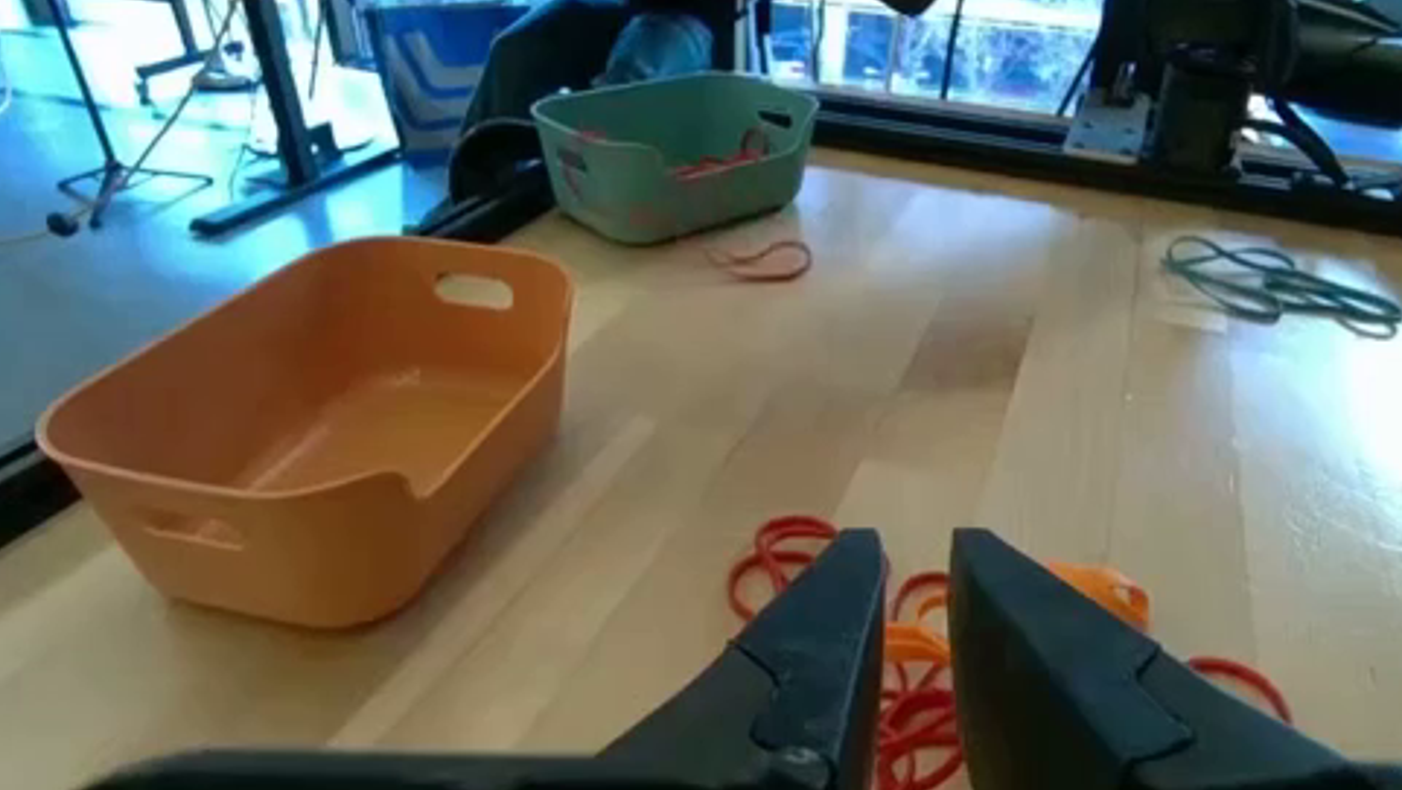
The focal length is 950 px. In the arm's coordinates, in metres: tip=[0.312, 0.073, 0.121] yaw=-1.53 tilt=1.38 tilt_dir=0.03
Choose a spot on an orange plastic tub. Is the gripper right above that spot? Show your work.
Orange plastic tub: pixel (287, 453)
Spot straight below the gripper: below the picture
Gap right in the picture ≈ -0.194 m
Gap up in the picture ≈ 0.192 m
Picture right, in the arm's axes = (cos(yaw), sin(yaw)) = (cos(-1.53), sin(-1.53)) = (0.041, -0.999)
Picture up, in the arm's axes = (-sin(yaw), cos(yaw)) = (0.999, 0.041)
Move = gap right × picture right + gap up × picture up = -0.194 × (0.041, -0.999) + 0.192 × (0.999, 0.041) = (0.184, 0.202) m
Target = tip + move = (0.312, 0.073) + (0.184, 0.202) = (0.496, 0.275) m
Distance to move = √(0.184² + 0.202²) = 0.273 m
Lined up (within 0.02 m)? 0.273 ≥ 0.02, so no
